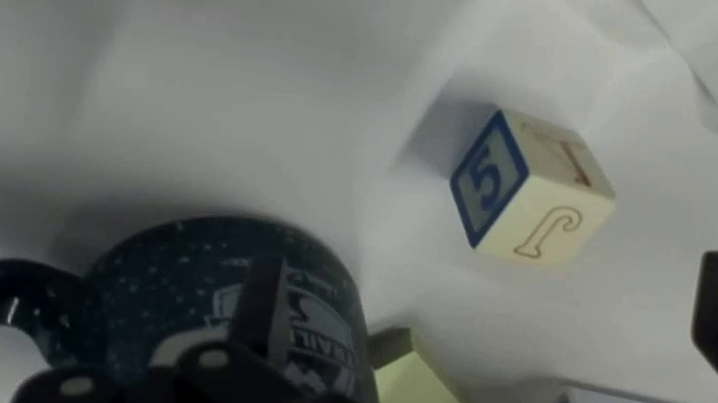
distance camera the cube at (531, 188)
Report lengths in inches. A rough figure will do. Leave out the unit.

8

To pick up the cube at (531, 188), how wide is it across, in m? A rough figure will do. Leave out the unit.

0.04

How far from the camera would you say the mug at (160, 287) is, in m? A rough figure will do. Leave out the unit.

0.21

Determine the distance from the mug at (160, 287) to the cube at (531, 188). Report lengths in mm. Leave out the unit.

103

